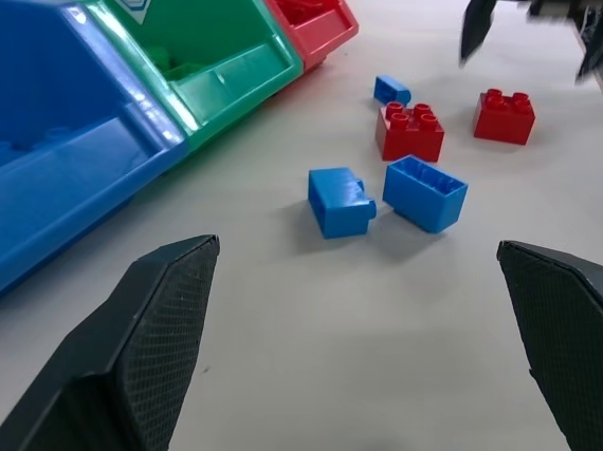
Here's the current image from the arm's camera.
Based on the photo, the length of the blue block at [421, 192] is estimated at 4cm.
